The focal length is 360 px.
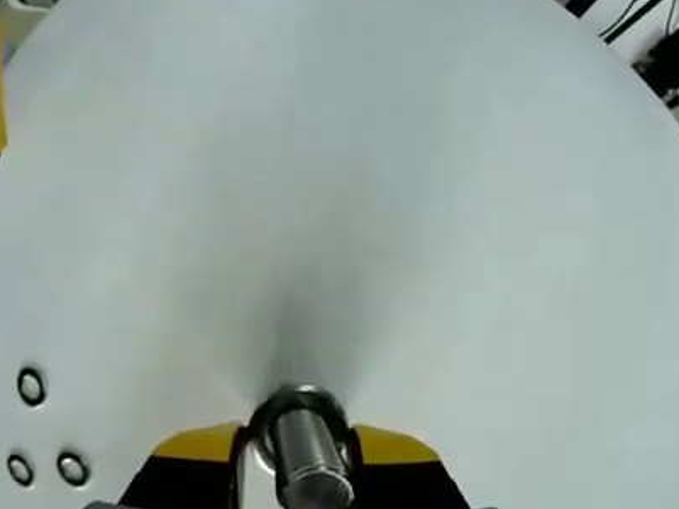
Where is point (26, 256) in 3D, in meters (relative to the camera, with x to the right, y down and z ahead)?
(-0.140, -0.001, 0.117)

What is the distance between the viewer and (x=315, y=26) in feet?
0.54

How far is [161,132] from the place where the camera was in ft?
0.46

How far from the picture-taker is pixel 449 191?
0.527ft

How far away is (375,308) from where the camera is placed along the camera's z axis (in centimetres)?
14.4

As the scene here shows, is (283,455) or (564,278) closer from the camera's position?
(283,455)

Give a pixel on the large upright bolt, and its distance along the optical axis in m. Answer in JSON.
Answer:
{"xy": [305, 477], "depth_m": 0.068}

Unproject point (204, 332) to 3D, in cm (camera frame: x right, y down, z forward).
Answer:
(-5.2, 3.0, 12.9)

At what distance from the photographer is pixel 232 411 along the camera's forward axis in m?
0.13

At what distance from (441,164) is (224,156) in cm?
9.8

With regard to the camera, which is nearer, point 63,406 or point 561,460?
point 63,406

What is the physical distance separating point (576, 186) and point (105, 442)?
27.9cm

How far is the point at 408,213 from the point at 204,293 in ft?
0.30

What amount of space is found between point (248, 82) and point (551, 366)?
8.11 inches

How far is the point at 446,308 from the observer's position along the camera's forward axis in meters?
0.15

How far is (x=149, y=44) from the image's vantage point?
0.15 metres

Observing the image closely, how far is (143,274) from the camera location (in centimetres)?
12.8

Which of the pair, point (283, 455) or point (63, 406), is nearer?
point (283, 455)
